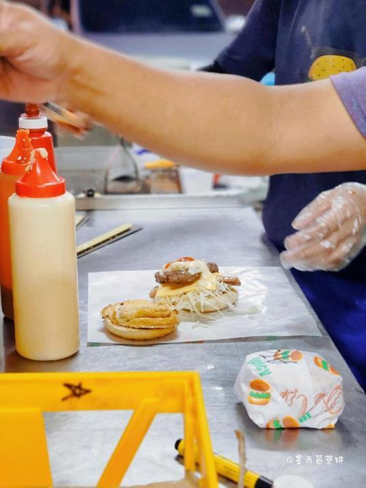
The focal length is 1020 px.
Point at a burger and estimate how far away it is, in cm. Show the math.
Pixel: (194, 286)
Edges: (156, 280), (237, 291)
Apparent size = √((237 − 156)² + (291 − 280)²) = 82 px
Actual size ≈ 11.4 cm
Distance from the camera = focal length × actual size ÷ apparent size = 1020 × 11.4 ÷ 82 = 141.8 cm
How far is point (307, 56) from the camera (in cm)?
165.6
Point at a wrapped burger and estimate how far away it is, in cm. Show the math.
Pixel: (290, 390)
Edges: (237, 379), (343, 401)
Apparent size = √((343 − 237)² + (401 − 379)²) = 108 px
Actual size ≈ 11.9 cm
Distance from the camera = focal length × actual size ÷ apparent size = 1020 × 11.9 ÷ 108 = 112.4 cm
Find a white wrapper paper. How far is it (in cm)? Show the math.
Pixel: (239, 322)
Edges: (90, 303), (308, 312)
Apparent size = √((308 − 90)² + (312 − 303)²) = 218 px
Actual size ≈ 30.1 cm
Distance from the camera = focal length × actual size ÷ apparent size = 1020 × 30.1 ÷ 218 = 140.8 cm
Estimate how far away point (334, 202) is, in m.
1.349
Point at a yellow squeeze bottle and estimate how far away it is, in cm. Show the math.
Pixel: (43, 265)
Edges: (39, 150), (49, 359)
Apparent size = √((49 − 39)² + (359 − 150)²) = 209 px
Actual size ≈ 24.7 cm
Distance from the camera = focal length × actual size ÷ apparent size = 1020 × 24.7 ÷ 209 = 120.5 cm
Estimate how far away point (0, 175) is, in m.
1.300
